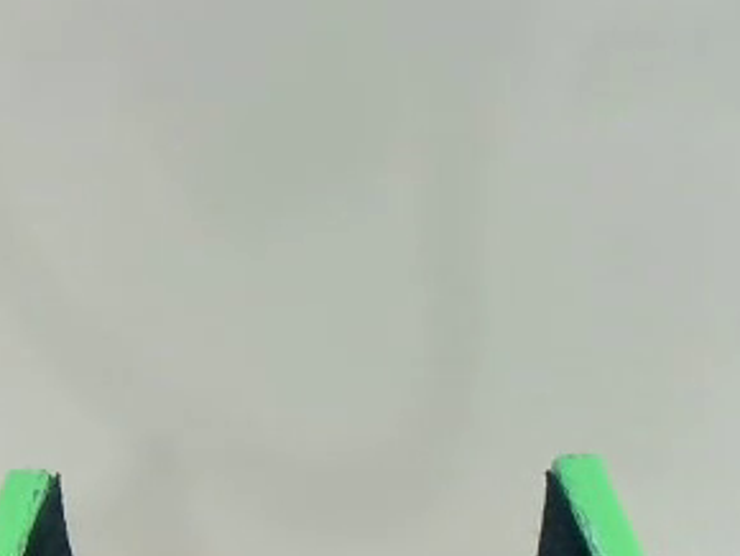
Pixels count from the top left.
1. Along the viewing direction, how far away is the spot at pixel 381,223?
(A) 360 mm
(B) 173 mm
(A) 360 mm
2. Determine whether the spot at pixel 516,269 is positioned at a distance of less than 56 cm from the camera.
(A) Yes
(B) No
(A) Yes
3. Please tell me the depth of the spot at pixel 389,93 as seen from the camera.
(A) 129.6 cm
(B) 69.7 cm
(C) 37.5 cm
(C) 37.5 cm
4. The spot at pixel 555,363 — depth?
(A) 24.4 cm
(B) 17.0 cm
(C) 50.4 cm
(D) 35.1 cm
(D) 35.1 cm
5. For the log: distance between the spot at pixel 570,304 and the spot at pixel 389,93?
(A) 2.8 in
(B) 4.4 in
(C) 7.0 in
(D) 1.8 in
(B) 4.4 in
